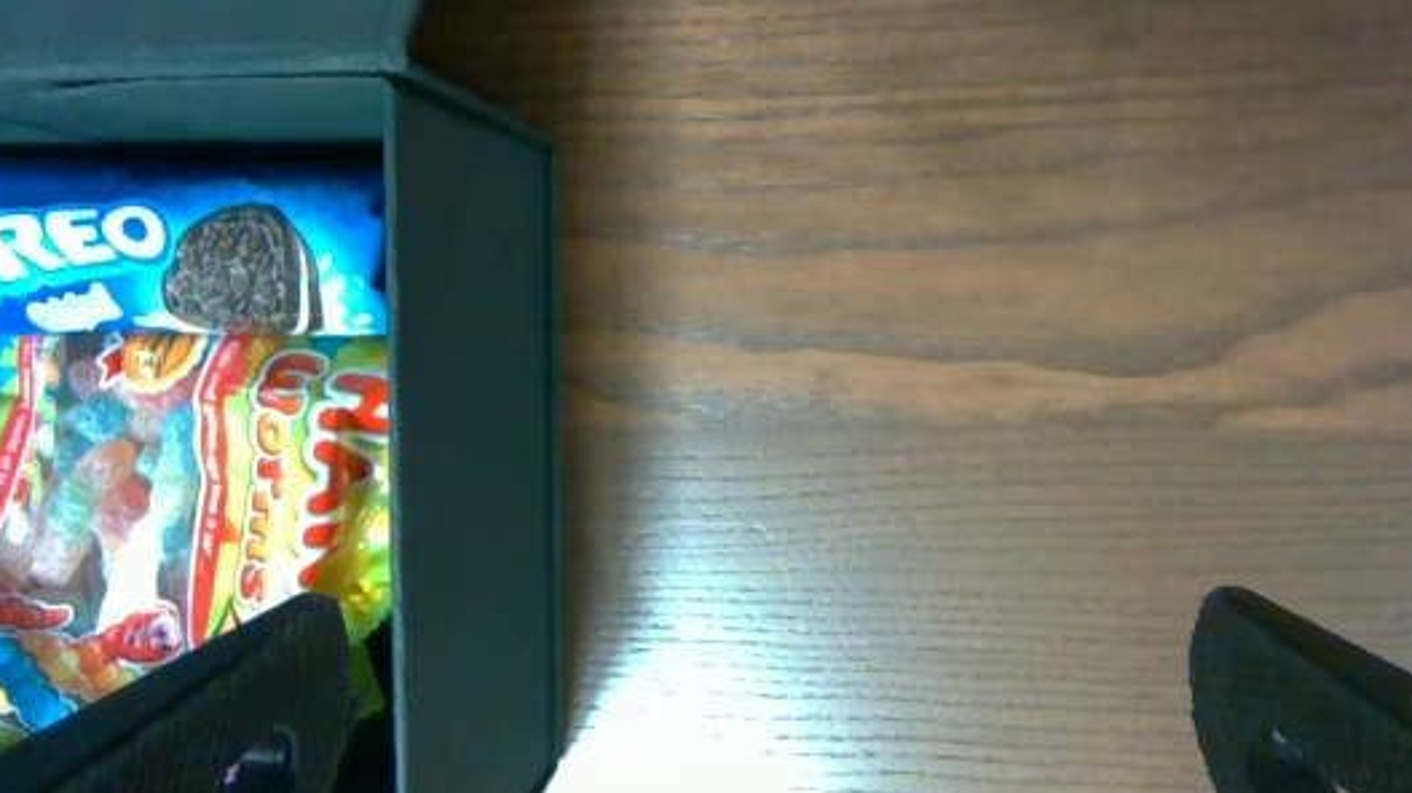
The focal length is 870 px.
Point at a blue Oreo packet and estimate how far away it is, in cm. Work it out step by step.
Location: (60, 247)
Opposite edges: (148, 164), (148, 328)
Size in the image = 328 − 164 = 164 px
Real size ≈ 4.1 cm
Depth = focal length × real size / size in the image = 870 × 4.1 / 164 = 21.7 cm
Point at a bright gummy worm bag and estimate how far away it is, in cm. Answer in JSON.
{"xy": [151, 467], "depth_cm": 23.2}
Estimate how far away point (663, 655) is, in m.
0.246
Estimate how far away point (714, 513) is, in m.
0.241
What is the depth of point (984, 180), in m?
0.226
